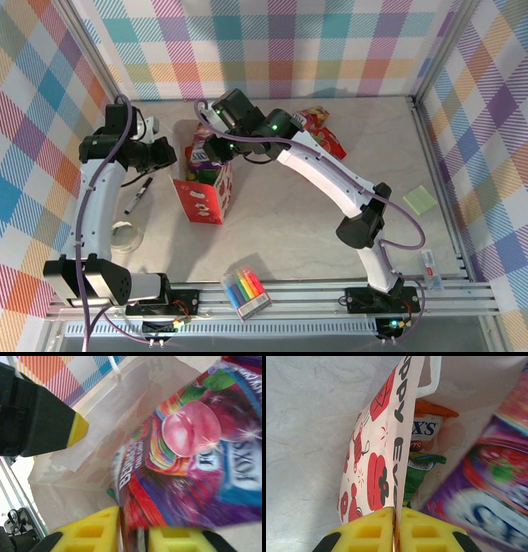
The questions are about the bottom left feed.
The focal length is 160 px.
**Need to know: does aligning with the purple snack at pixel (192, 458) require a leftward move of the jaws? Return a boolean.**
False

